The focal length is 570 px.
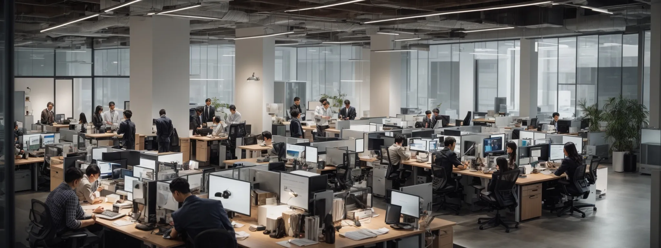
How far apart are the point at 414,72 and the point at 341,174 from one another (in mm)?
14103

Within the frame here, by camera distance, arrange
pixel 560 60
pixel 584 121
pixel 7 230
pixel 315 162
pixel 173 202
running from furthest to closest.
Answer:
pixel 560 60 → pixel 584 121 → pixel 315 162 → pixel 173 202 → pixel 7 230

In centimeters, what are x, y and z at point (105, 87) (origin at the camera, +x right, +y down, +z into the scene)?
(-807, -129, 2058)

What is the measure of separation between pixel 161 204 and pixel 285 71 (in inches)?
766

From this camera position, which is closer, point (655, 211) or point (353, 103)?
point (655, 211)

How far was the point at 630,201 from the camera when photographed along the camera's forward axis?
1007cm

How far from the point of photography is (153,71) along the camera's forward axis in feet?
43.4

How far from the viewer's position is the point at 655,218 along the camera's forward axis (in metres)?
6.75

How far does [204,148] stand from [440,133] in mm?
5577

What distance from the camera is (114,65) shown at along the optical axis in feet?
66.3

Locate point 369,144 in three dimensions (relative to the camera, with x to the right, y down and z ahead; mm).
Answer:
(751, 393, 11195)

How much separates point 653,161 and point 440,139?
15.7 feet

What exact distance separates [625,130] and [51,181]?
12.2 m

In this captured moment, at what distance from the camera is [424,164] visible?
10008 millimetres

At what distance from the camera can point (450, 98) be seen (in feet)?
71.1

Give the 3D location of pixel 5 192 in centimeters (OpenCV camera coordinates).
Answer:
(-248, 53, 439)

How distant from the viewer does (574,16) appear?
577 inches

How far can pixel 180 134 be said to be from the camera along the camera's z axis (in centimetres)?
1395

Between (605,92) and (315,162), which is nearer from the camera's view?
(315,162)

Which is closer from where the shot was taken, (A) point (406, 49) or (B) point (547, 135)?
(B) point (547, 135)

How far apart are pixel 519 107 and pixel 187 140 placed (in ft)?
35.6

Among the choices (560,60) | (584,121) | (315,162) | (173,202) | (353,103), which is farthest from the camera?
(353,103)

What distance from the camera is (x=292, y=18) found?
578 inches
